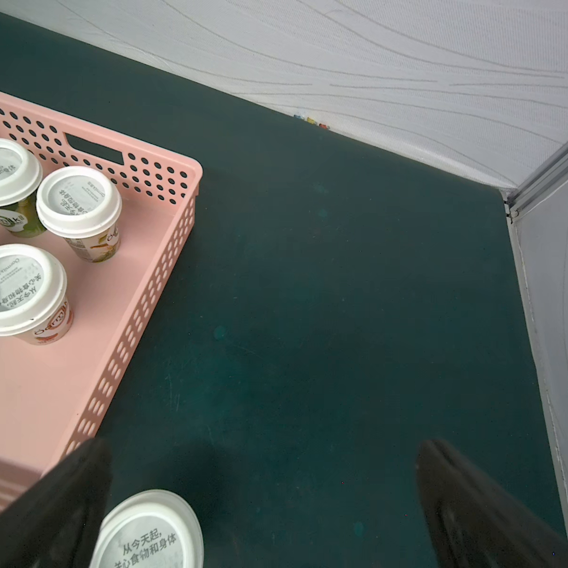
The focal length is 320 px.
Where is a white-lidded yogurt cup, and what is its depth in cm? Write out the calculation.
Pixel: (13, 300)
Edge pixels: (8, 336), (27, 245)
Apparent size = √((27 - 8)² + (336 - 245)²) = 93 px
Actual size ≈ 7.1 cm
Distance = focal length · actual size / apparent size = 320 · 7.1 / 93 = 24.4 cm
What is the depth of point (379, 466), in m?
0.318
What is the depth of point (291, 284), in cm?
39.9
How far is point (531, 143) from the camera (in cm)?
50.2
